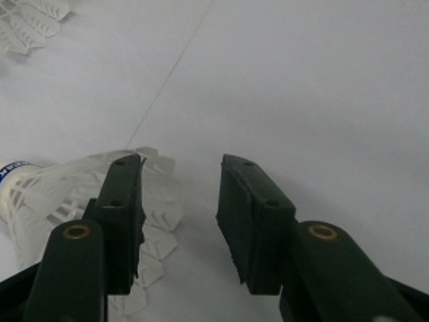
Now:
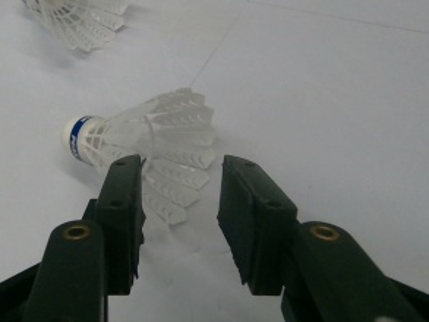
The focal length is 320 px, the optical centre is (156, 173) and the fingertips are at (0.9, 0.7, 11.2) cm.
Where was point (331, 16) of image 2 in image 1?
out of view
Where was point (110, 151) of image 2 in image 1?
[25, 215]
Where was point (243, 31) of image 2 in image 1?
[225, 13]
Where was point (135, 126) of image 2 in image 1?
[71, 184]
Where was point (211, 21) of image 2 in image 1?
[182, 0]
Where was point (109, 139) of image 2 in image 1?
[29, 199]
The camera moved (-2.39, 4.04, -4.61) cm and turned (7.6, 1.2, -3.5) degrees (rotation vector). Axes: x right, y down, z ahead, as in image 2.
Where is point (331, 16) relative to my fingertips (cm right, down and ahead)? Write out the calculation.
Match in image 1: out of view, so can't triangulate
Estimated depth ≈ 20.9 cm
Right of the camera ≈ 11.6 cm
Down from the camera ≈ -10.4 cm
From the fingertips = (right, down, depth) - fingertips = (11.6, -10.4, 20.9) - (0.9, 0.7, 11.2) = (10.7, -11.1, 9.7) cm
Is that point where the fingertips would close? no
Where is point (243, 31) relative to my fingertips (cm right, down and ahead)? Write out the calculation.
Match in image 1: (225, 13)
Lens distortion: small
Without the rotation = (225, 13) rotated by (-7.6, -1.2, 3.5) degrees = (222, 68)
Parallax in y = 68 - 31 = 37 px
Pixels from centre = 68 - 173 = -105 px
Depth = (focal length × move down - pixels from centre × move ahead) / parallax = (320 × 4.04 - (-105) × (-4.61)) / 37 = (1292.8 - 484.05) / 37 = 808.75 / 37 = 21.9 cm
Right of the camera = (x - centre x) × depth / focal length = (243 - 156) × 21.9 / 320 = 6.0 cm
Down from the camera = (y - centre y) × depth / focal length = (31 - 173) × 21.9 / 320 = -9.7 cm
From the fingertips = (right, down, depth) - fingertips = (6.0, -9.7, 21.9) - (0.9, 0.7, 11.2) = (5.1, -10.4, 10.7) cm
Is that point where the fingertips would close? no
